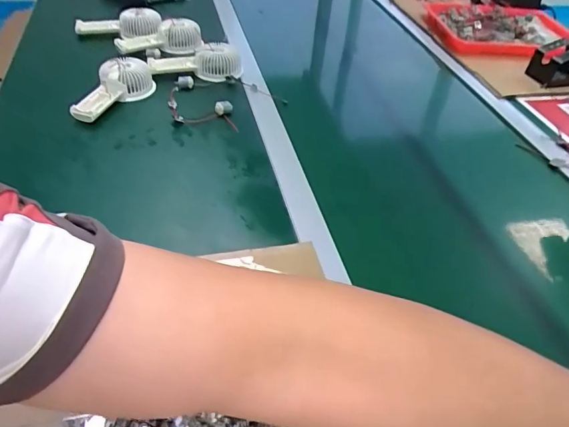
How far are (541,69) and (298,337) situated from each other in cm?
93.0

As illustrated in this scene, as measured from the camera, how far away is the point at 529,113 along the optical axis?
2.813ft

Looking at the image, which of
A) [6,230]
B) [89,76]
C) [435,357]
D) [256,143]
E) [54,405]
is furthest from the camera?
[89,76]

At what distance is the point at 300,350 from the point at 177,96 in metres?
0.606

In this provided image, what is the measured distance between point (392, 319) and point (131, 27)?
0.832m

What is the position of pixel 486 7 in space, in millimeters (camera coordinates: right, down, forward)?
(515, -525, 1135)

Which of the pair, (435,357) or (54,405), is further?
(435,357)

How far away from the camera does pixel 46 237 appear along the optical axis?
0.216 metres

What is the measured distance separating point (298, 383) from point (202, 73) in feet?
2.172

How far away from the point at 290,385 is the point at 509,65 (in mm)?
985

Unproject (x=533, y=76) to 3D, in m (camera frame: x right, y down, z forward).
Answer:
(0.531, -0.292, 0.947)

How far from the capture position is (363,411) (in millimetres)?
266

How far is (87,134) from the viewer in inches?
25.87

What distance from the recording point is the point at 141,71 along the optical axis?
738 mm

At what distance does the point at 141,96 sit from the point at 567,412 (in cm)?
69.9

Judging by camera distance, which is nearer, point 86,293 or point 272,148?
point 86,293

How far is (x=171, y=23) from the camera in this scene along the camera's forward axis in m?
0.863

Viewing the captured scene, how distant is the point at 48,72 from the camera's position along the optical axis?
0.866 metres

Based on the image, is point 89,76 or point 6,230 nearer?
point 6,230

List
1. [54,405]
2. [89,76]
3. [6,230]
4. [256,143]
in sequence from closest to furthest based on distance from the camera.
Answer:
[6,230]
[54,405]
[256,143]
[89,76]

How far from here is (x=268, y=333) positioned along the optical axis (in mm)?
245

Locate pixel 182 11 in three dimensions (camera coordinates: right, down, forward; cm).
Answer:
(-24.8, -49.4, 108.4)

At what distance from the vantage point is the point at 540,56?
904 millimetres
